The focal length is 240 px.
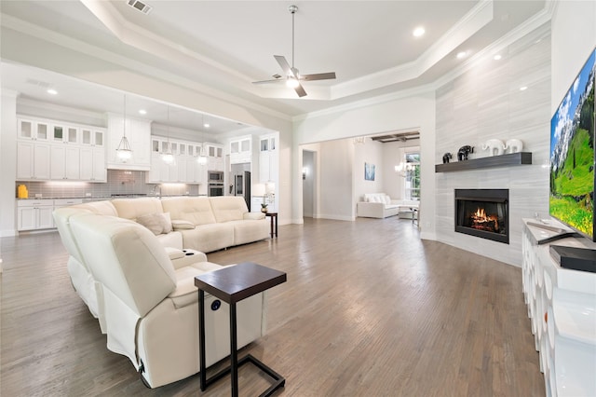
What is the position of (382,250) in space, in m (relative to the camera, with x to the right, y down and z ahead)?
(1.60, 0.98, 4.59)

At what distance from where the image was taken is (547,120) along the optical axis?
3.27 metres

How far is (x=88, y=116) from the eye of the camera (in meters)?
6.99

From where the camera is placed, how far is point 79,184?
7.01 metres

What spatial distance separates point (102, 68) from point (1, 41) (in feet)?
3.51

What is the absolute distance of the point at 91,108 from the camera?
22.2 ft

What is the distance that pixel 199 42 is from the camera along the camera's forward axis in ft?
14.0

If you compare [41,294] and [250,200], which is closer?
[41,294]

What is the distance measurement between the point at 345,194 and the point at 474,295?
21.6ft

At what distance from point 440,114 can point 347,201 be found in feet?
14.7

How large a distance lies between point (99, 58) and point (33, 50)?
76cm

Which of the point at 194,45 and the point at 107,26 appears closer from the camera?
the point at 107,26

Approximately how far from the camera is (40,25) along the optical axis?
339 cm

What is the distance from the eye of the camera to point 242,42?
4.26m

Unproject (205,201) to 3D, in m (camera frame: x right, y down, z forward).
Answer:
(-1.93, 0.07, 5.04)

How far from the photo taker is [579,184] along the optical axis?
1402 mm

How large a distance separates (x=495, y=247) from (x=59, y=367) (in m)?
5.34

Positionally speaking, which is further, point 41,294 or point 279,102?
point 279,102

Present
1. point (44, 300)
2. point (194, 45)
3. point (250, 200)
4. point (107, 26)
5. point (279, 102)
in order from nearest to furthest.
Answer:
1. point (44, 300)
2. point (107, 26)
3. point (194, 45)
4. point (279, 102)
5. point (250, 200)

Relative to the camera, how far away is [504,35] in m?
3.72

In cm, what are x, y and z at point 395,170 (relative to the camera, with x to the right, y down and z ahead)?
(474, -138, 1177)

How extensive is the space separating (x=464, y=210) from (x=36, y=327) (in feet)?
20.0

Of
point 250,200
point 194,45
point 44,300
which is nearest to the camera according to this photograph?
point 44,300
